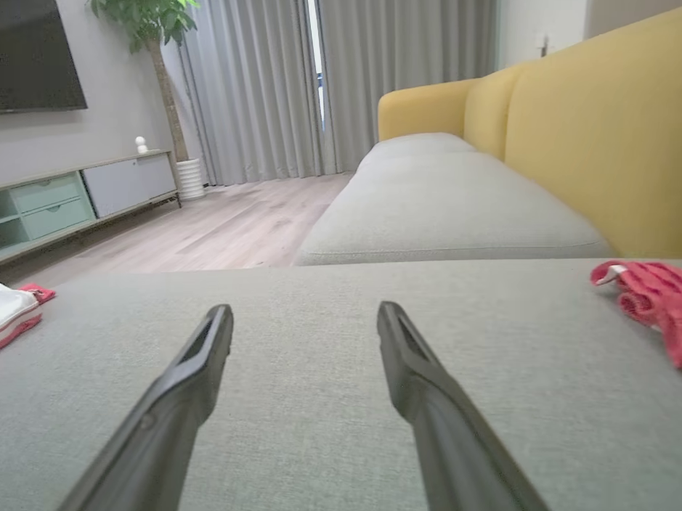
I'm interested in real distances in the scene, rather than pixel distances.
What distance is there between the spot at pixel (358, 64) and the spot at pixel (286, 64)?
As the crow flies, the spot at pixel (358, 64) to the spot at pixel (286, 64) is 2.2 feet.
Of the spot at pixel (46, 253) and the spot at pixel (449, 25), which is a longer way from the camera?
Of the spot at pixel (46, 253) and the spot at pixel (449, 25), the more distant from the viewpoint is the spot at pixel (449, 25).
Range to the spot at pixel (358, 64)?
From where the picture was taken, the spot at pixel (358, 64) is about 11.2 feet away.
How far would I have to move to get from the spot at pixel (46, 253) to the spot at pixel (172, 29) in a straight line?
A straight line from the spot at pixel (46, 253) to the spot at pixel (172, 29) would be 6.5 feet long.
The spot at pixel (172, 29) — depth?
In this image, the depth of the spot at pixel (172, 29) is roughly 9.2 feet.
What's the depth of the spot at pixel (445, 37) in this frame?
Relative to the camera, the spot at pixel (445, 37) sits at a depth of 10.6 feet.
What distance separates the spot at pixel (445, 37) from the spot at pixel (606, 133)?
The segment joining the spot at pixel (445, 37) and the spot at pixel (606, 133) has a length of 9.9 feet.
